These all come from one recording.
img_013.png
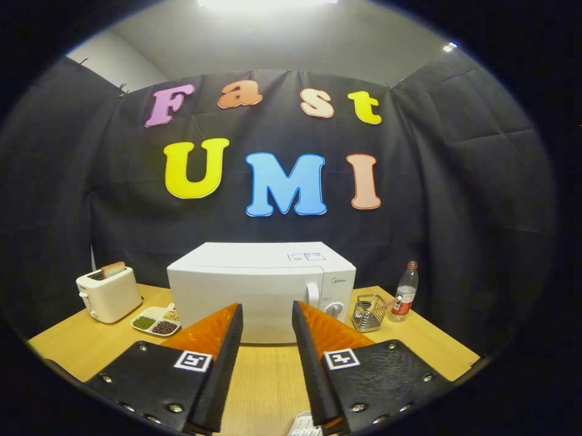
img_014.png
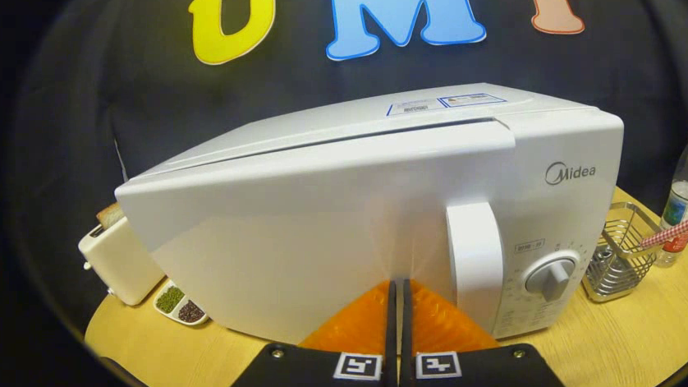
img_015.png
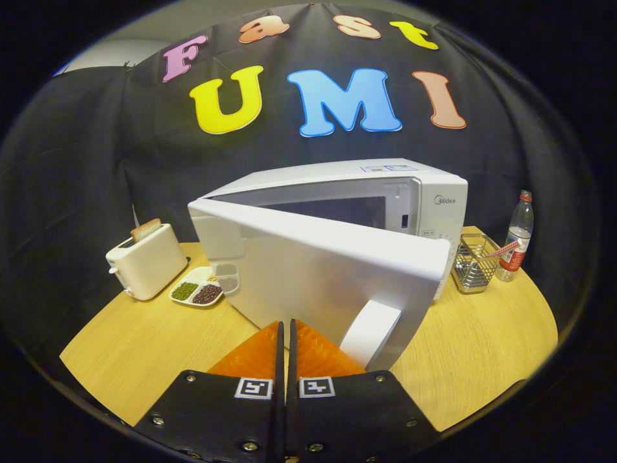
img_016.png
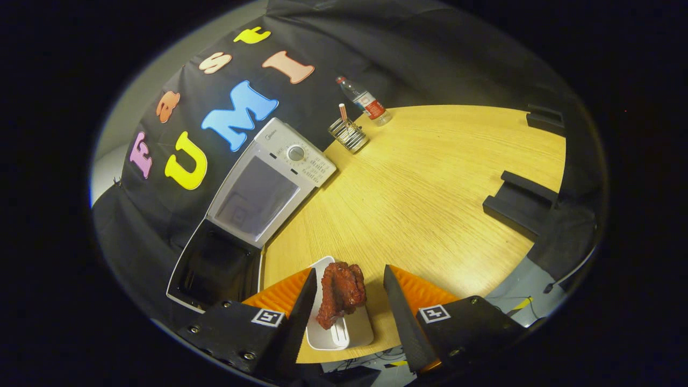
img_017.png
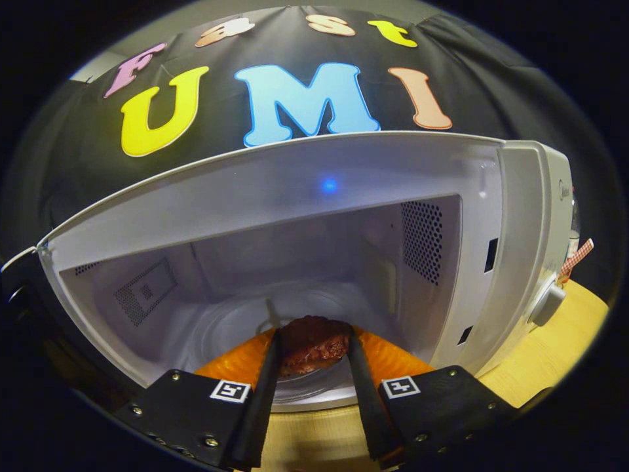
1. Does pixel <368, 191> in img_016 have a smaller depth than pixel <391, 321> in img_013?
Yep
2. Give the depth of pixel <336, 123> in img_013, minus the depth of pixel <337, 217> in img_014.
28.7in
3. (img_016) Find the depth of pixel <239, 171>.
15.1in
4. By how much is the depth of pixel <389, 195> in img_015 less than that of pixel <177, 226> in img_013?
19.2in
